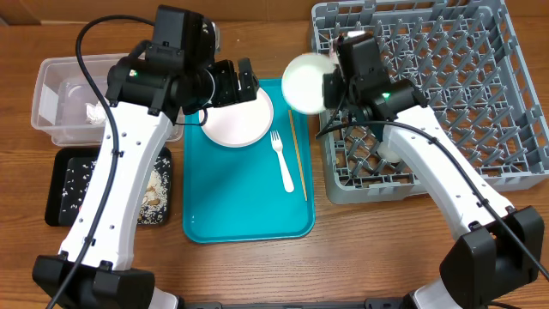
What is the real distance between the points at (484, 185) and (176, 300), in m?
0.52
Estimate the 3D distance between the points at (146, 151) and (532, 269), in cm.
46.3
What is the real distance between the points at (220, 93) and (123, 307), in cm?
33.3
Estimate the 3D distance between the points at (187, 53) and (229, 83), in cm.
10.1
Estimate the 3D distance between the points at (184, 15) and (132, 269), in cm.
31.5
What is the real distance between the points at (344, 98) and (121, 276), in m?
0.45
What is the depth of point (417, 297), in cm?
66.7
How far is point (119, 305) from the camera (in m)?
0.40
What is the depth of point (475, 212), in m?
0.43
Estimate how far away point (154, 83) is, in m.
0.44
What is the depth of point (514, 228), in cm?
45.8
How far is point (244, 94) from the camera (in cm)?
61.6
